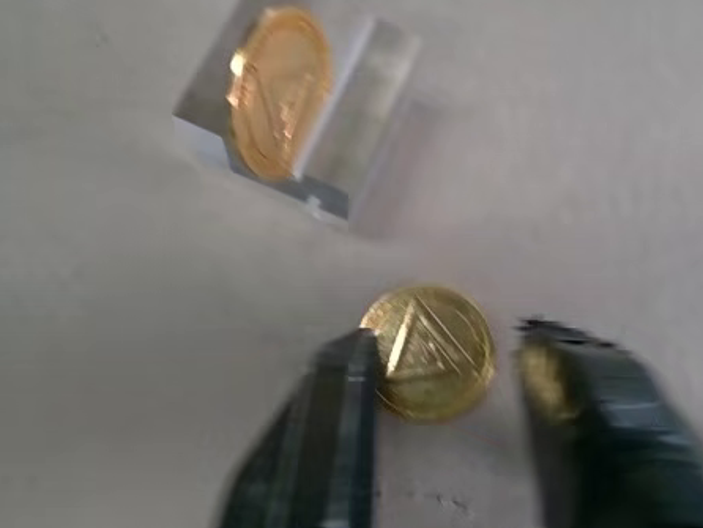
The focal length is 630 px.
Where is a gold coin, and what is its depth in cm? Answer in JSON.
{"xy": [435, 342], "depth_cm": 9.9}
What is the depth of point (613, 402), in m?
0.069
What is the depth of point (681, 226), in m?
0.115
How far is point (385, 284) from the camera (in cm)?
10.9
